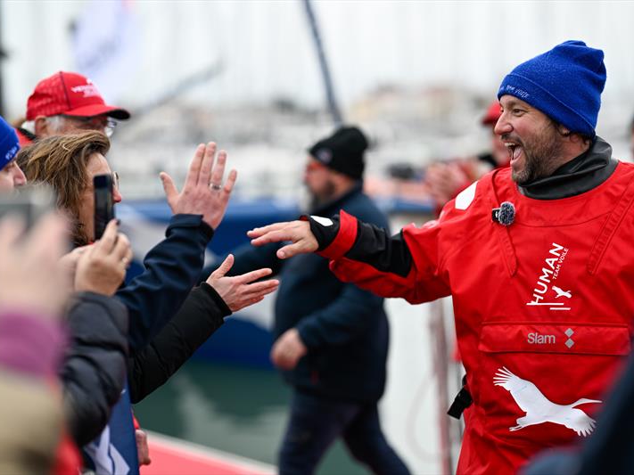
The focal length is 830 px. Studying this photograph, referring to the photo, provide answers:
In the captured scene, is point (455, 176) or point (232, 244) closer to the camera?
point (455, 176)

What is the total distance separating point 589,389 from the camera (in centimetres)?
220

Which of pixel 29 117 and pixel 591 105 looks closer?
pixel 591 105

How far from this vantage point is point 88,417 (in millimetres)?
1424

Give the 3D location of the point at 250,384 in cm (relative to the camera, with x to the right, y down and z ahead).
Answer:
(-58, 127, 720)

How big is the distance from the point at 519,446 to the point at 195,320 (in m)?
0.95

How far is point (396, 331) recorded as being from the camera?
4.97 meters

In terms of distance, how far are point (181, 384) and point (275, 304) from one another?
3.13m

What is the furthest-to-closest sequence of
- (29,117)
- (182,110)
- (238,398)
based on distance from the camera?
(182,110) → (238,398) → (29,117)

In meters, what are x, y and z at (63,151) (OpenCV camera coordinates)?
(-0.65, -0.22, 2.14)

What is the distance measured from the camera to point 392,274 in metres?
2.52

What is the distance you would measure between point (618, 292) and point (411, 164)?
24.1ft

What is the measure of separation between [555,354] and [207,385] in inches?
209

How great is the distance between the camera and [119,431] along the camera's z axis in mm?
1943

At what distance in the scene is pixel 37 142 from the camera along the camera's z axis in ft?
7.58

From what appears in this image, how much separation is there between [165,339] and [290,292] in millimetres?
1960

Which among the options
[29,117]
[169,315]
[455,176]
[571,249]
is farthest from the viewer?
[455,176]

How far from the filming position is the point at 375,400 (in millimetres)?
4133

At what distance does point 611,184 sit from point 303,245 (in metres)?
0.88

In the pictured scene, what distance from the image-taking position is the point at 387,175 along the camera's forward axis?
921 centimetres

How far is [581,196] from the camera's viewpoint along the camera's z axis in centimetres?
230

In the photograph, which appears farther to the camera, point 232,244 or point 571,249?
point 232,244

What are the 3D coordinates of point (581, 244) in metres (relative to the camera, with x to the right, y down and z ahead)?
(0.71, 0.02, 2.24)
